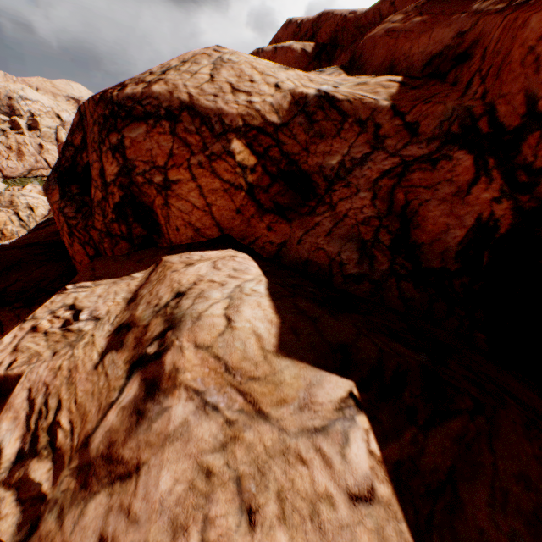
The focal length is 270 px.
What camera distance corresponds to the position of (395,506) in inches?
133

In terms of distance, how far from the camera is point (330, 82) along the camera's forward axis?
9.40 metres

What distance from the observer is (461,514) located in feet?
11.1

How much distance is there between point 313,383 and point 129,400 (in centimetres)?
309

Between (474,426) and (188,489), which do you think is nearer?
(188,489)

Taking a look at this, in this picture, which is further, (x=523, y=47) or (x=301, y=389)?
(x=523, y=47)

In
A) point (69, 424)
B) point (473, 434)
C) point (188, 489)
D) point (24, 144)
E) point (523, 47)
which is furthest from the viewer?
point (24, 144)

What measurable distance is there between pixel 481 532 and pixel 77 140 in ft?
54.6

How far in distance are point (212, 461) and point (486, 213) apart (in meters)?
7.92

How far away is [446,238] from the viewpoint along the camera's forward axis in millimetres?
7227

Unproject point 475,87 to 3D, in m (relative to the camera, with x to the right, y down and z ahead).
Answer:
(5.44, -4.88, 7.21)

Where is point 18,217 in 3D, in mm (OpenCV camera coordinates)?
(-32095, -6827, 34406)

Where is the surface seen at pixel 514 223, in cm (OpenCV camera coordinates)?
(574, -113, 639)

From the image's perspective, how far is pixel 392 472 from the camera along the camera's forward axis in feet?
11.8

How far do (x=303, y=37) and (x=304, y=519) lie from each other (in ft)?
85.2

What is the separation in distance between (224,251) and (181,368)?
13.9 feet

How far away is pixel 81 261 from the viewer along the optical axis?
11.3 metres

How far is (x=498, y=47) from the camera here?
21.9ft

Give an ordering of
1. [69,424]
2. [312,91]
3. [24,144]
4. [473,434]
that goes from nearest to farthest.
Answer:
1. [473,434]
2. [69,424]
3. [312,91]
4. [24,144]

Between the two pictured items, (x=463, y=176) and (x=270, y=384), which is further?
(x=463, y=176)

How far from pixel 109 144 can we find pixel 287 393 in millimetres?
9676

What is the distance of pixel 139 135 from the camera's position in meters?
8.77

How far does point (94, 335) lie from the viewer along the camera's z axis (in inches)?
250
